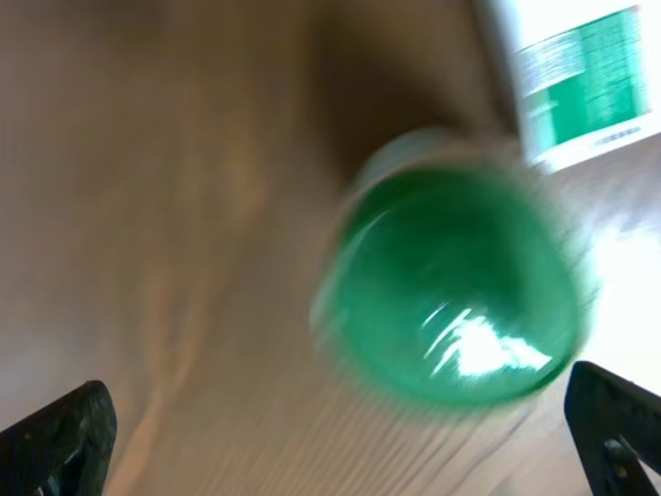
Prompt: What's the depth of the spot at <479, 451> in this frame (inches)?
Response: 9 in or so.

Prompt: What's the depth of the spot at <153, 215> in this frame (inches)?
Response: 8 in or so.

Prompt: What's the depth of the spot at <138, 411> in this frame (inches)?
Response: 11 in or so.

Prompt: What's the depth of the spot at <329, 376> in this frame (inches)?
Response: 9 in or so.

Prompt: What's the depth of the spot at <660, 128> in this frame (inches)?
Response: 6 in or so.

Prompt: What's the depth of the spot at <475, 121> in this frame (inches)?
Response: 7 in or so.

